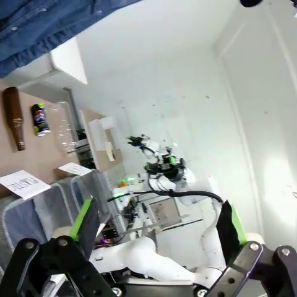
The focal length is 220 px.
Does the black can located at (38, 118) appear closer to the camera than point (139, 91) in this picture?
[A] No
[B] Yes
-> B
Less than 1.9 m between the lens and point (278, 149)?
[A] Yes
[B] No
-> B
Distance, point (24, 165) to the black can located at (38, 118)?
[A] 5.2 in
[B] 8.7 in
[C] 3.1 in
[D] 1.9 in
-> B
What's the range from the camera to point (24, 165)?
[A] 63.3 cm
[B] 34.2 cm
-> A
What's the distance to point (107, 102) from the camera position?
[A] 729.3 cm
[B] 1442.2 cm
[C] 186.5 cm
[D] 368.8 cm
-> D
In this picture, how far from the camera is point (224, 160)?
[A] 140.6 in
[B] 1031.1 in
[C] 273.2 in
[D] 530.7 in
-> A
